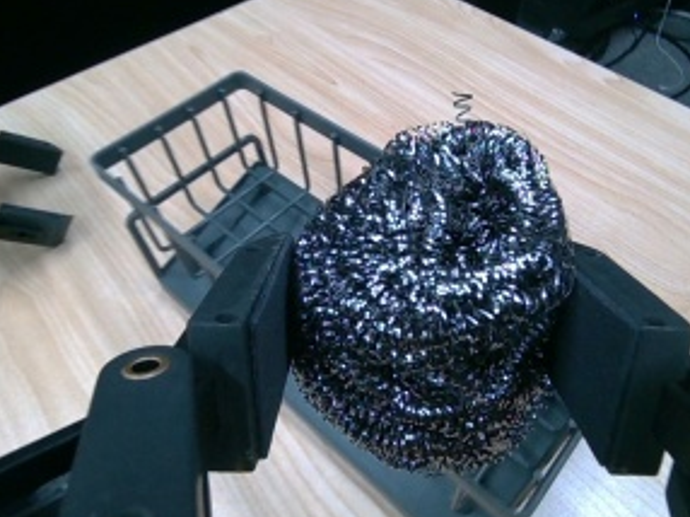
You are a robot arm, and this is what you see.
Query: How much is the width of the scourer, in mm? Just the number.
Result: 44
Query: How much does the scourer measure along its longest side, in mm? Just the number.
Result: 63
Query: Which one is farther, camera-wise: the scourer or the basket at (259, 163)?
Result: basket
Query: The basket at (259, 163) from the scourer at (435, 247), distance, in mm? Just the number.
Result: 255
